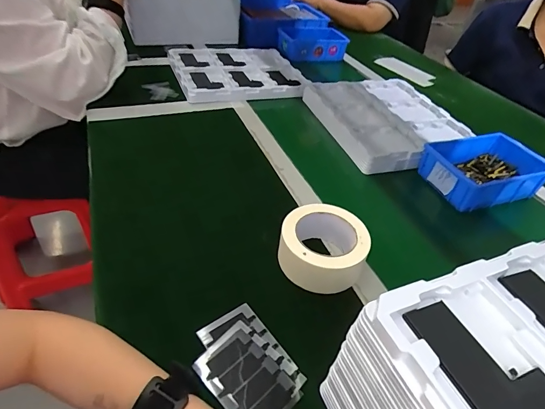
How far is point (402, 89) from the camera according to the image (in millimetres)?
898

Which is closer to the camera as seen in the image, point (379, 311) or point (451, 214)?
point (379, 311)

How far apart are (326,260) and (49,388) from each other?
0.292m

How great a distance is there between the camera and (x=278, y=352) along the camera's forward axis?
0.373 metres

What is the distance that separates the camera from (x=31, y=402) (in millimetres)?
987

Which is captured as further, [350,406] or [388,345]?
[350,406]

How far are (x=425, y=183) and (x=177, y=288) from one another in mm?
471

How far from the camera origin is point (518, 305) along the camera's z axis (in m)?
0.274

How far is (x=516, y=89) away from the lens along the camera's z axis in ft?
3.585

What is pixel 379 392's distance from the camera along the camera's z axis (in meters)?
0.254

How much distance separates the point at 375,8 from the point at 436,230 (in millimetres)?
1093

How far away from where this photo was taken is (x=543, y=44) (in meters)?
1.021

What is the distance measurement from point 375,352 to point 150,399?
17.7 cm

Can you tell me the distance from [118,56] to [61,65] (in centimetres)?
12.3

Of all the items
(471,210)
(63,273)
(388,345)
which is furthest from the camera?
(63,273)

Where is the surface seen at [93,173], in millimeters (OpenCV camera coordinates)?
(-305, -53, 606)

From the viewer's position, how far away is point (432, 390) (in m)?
0.215

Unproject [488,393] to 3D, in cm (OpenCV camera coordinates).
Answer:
(13.5, 11.7, 22.1)

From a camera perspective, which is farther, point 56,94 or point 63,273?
point 63,273

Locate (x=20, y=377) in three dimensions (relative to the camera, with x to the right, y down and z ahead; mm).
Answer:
(-216, 148, 304)

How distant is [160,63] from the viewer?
1.021m

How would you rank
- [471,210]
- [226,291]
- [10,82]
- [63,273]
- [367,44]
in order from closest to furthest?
[226,291] < [471,210] < [10,82] < [63,273] < [367,44]
